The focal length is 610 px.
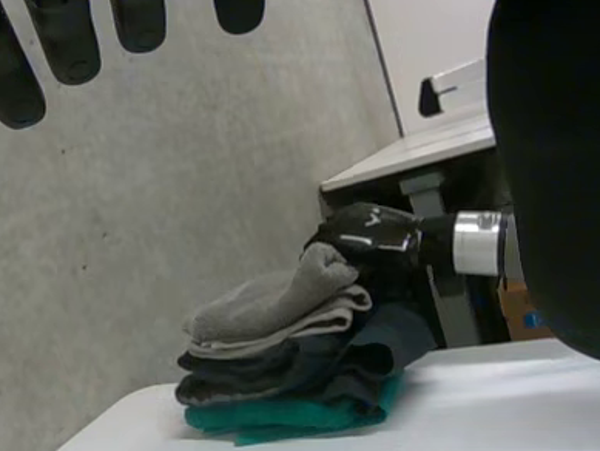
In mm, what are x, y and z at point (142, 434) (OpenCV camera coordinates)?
(-198, 263, 734)

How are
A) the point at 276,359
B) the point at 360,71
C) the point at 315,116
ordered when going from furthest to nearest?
1. the point at 360,71
2. the point at 315,116
3. the point at 276,359

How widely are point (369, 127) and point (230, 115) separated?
3.483 ft

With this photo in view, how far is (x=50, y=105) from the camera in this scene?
90.6 centimetres

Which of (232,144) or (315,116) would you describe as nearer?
(232,144)

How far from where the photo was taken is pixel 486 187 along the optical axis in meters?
1.899

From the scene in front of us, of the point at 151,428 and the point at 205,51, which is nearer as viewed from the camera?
the point at 151,428

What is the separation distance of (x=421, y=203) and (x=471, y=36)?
1.077m

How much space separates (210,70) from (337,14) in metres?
1.076

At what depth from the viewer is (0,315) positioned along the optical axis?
2.449ft

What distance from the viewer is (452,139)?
1.851 m

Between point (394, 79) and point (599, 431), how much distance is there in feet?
7.512

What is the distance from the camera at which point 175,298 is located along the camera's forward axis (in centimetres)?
107.8

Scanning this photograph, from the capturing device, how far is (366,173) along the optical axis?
177.9 cm

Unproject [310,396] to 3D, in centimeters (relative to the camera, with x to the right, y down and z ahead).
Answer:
(1.0, 16.6, 58.3)

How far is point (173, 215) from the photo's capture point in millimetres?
1125

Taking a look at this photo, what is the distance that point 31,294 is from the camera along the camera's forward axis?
0.796 meters

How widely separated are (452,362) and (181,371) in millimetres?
536

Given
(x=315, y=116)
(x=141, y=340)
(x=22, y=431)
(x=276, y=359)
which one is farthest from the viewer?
(x=315, y=116)

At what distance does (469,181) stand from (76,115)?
1.223 meters

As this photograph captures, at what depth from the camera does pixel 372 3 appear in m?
2.601

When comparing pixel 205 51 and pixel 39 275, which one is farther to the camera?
pixel 205 51

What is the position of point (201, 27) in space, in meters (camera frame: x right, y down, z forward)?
(-0.223, -0.444, 1.372)
